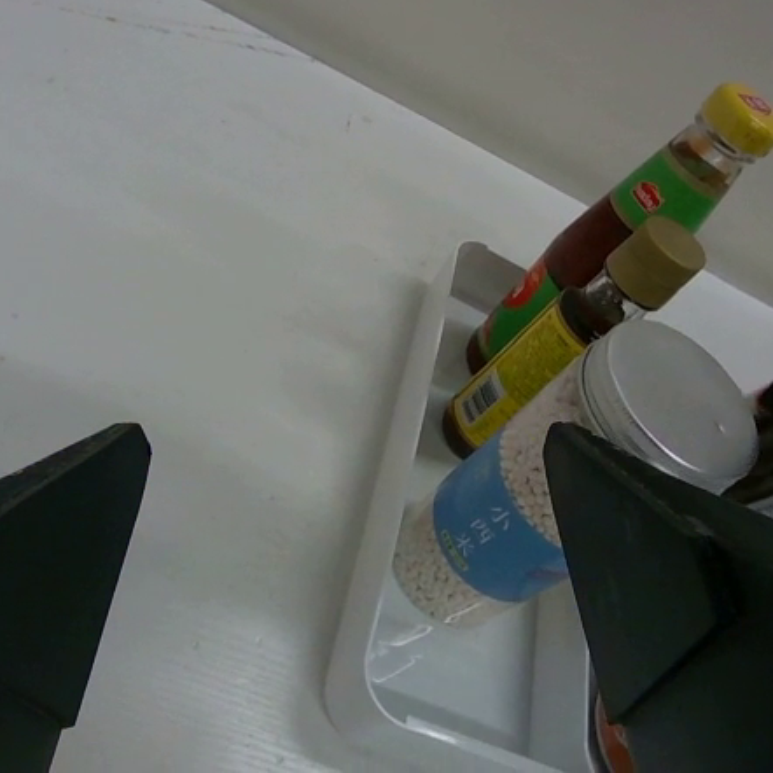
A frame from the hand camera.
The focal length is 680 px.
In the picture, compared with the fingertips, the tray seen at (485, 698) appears lower.
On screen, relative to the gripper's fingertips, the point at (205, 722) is lower.
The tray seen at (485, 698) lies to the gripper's right.
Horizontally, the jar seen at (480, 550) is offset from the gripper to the right.
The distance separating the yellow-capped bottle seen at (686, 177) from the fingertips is 0.214 m.
